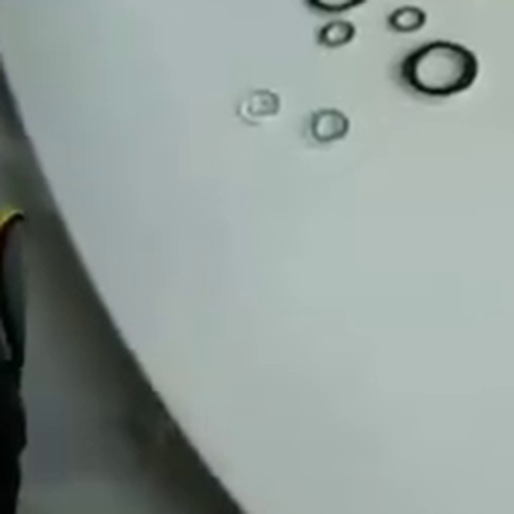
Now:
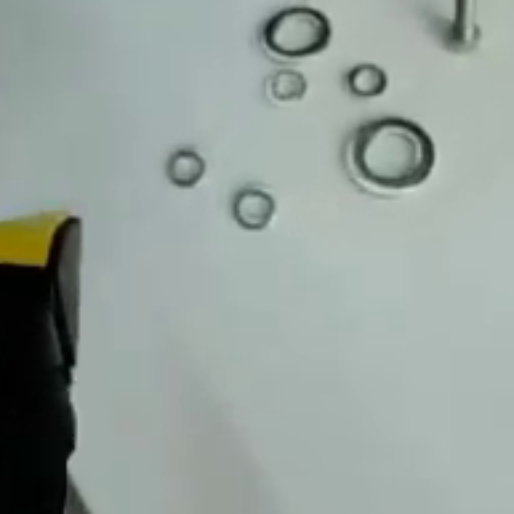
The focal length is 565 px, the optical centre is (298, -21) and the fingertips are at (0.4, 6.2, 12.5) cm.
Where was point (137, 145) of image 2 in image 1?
[205, 96]
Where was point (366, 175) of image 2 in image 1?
[419, 88]
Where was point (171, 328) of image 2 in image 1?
[257, 240]
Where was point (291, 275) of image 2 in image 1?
[362, 181]
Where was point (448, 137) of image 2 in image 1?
[486, 52]
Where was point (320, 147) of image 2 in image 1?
[376, 73]
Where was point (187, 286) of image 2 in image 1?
[269, 201]
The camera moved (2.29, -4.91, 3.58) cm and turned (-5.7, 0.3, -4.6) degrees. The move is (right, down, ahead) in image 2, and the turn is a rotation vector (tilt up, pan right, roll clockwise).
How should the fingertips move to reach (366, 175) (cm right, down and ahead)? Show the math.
Same point in image 1: (419, 88)
Lens distortion: small
Corrected for the turn = (419, 88) rotated by (5.7, -0.3, 4.6) degrees = (407, 40)
Disparity in y = 40 - 175 = -135 px
Pixels from centre = 40 - (-21) = 61 px
Depth = (focal length * move down - pixels from centre * move ahead) / disparity = (565 * (-4.91) - 61 * 3.58) / (-135) = (-2774.15 - 218.38) / (-135) = -2992.53 / (-135) = 22.2 cm
Right of the camera ~ 2.8 cm
Down from the camera ~ 8.1 cm
Offset = (right, down, depth) - fingertips = (2.8, 8.1, 22.2) - (0.4, 6.2, 12.5) = (2.4, 1.9, 9.7) cm
Would the fingertips close on that exact spot? no
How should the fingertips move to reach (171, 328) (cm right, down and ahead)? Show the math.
Same point in image 1: (257, 240)
Lens distortion: too large to triangulate
Depth ~ 17.8 cm
Right of the camera ~ -4.7 cm
Down from the camera ~ 13.0 cm
Offset = (right, down, depth) - fingertips = (-4.7, 13.0, 17.8) - (0.4, 6.2, 12.5) = (-5.1, 6.8, 5.3) cm
Would the fingertips close on that exact spot? no
